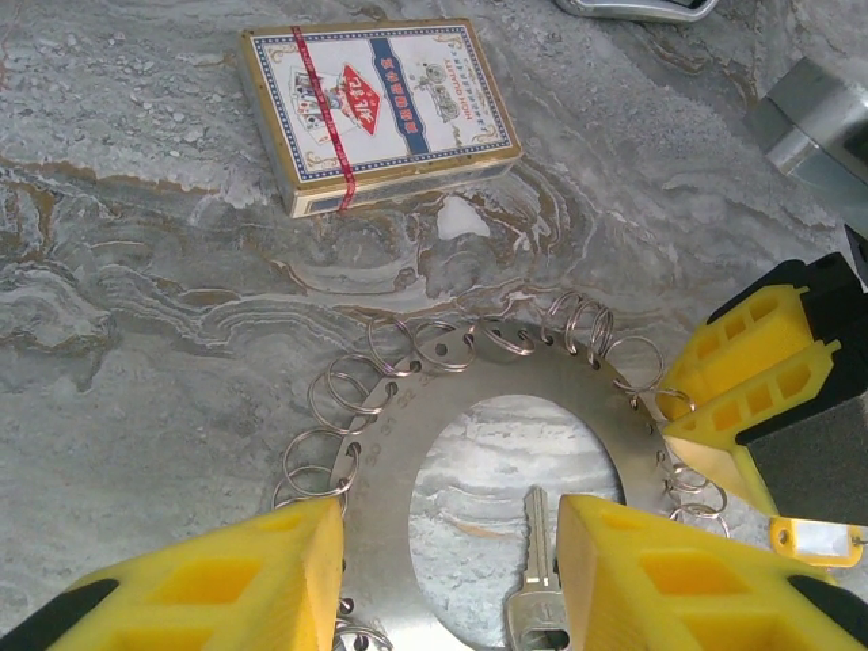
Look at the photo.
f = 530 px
gripper advance to level with the playing-card box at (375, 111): 12 cm
pre-approach gripper alignment for the playing-card box: left: 2 cm / up: 6 cm
